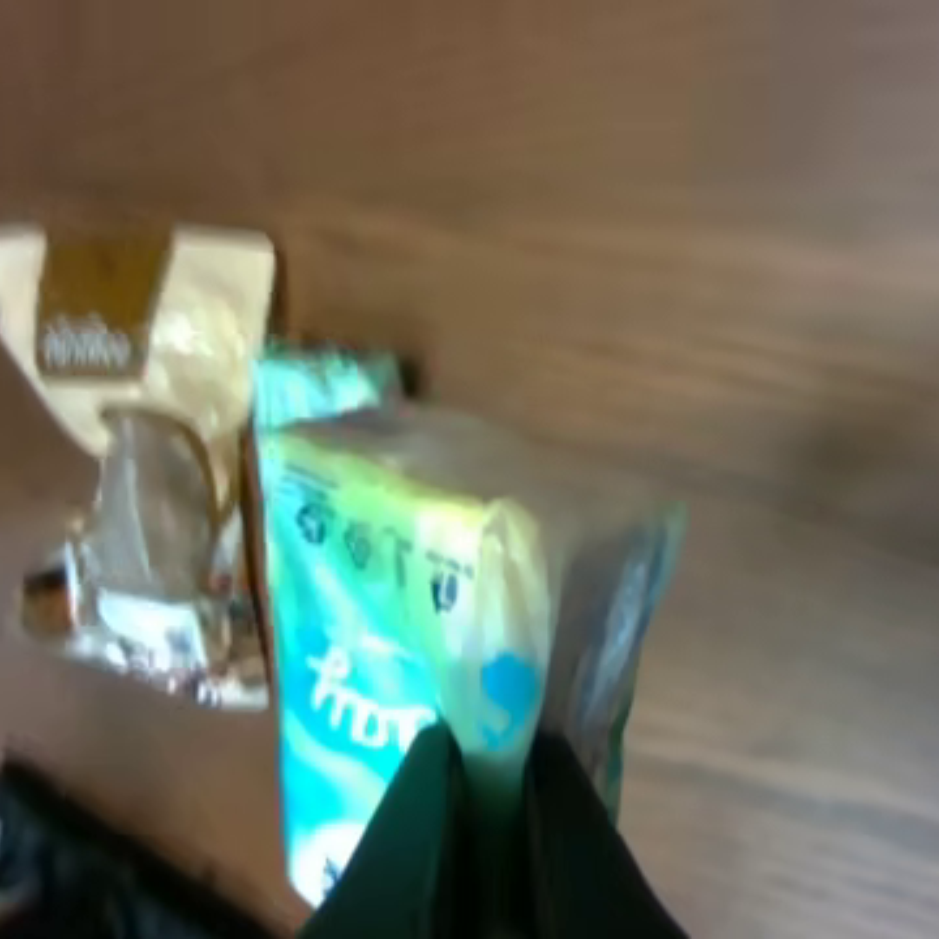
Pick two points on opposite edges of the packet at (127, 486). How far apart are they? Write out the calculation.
Physical size ≈ 21.0 cm
Edge pixels: (127, 233), (127, 671)
Size in the image = 671 - 233 = 438 px
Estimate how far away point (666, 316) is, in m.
0.275
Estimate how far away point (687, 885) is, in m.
0.306
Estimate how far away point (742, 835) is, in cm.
29.2
